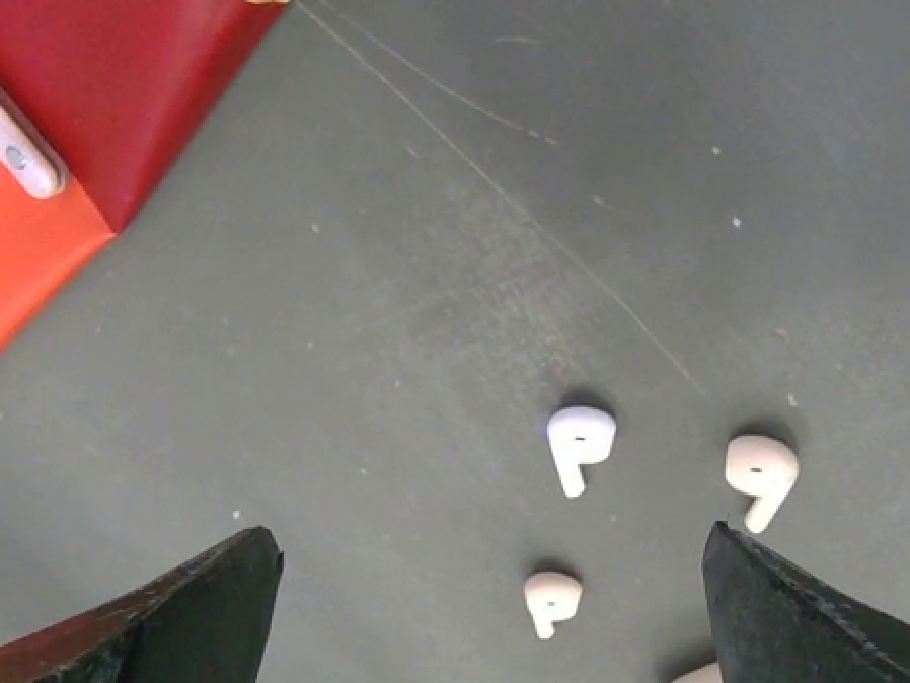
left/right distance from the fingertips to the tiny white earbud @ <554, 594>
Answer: About 1.7 centimetres to the right.
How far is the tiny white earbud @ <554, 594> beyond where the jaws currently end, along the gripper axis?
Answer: 4.1 centimetres along the approach axis.
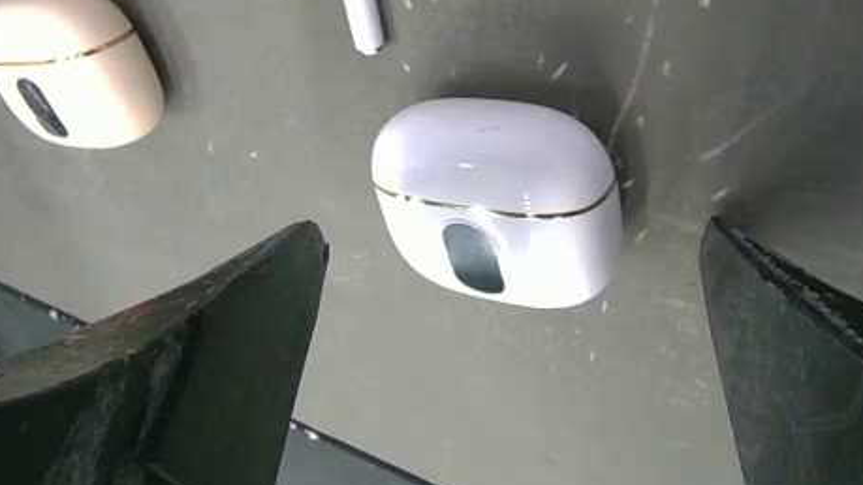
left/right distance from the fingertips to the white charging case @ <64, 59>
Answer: About 11.2 centimetres to the left.
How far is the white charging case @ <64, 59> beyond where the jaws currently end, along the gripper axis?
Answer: 5.3 centimetres along the approach axis.
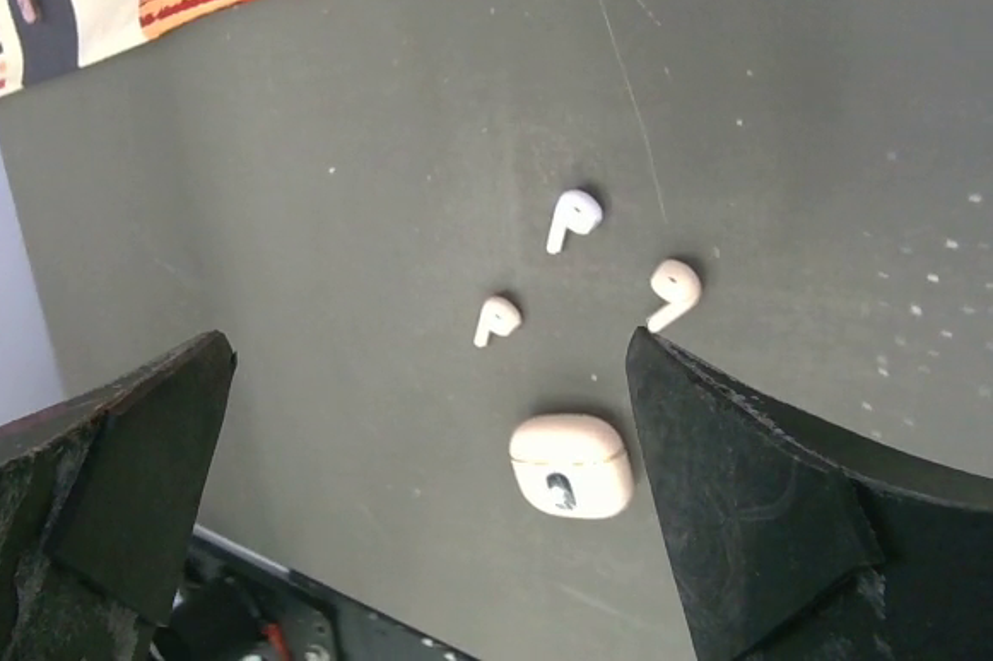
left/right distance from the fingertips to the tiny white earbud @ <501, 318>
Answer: About 2.9 centimetres to the right.
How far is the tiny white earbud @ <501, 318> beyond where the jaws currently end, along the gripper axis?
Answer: 9.0 centimetres along the approach axis.
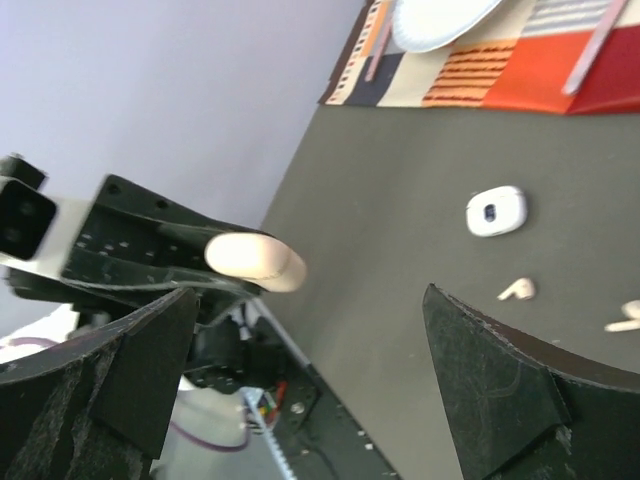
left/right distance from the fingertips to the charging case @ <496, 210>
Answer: About 16.9 centimetres to the right.
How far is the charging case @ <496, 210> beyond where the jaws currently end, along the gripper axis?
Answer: 17.7 centimetres along the approach axis.
